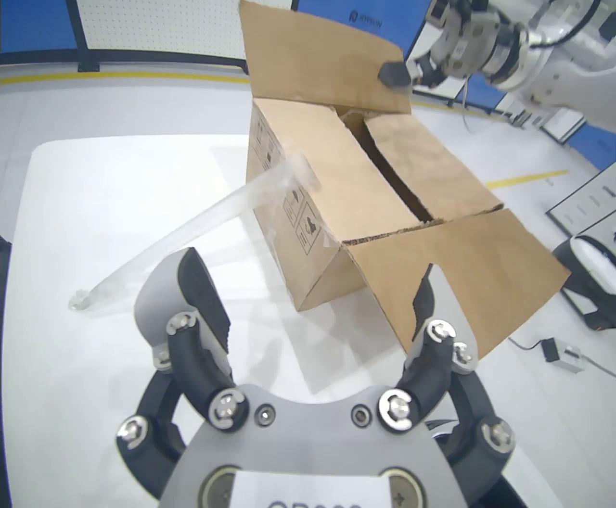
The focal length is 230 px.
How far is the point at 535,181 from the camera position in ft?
8.826

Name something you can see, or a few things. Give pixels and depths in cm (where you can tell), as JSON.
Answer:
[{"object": "clear plastic strip", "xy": [192, 232]}, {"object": "box", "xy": [337, 191], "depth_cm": 22.9}]

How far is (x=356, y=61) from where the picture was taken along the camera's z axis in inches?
13.53

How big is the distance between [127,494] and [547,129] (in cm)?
666.7

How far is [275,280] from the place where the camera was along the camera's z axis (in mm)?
336

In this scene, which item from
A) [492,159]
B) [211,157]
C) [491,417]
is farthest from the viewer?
[492,159]

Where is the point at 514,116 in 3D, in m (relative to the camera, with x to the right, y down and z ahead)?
(3.665, -2.523, 3.891)

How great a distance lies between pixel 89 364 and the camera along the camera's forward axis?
221 mm

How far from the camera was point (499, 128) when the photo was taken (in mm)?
3452

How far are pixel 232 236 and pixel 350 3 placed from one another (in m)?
2.530

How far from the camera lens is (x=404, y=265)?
0.194 metres

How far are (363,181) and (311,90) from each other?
0.172 m

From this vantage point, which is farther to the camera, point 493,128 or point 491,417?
point 493,128

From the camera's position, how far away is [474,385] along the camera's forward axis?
0.075m

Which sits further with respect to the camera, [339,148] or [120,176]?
[120,176]

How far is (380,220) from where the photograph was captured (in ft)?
0.746

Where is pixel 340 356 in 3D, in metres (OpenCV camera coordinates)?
(0.036, 0.136, 0.304)

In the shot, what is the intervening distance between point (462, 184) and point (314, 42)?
298 mm
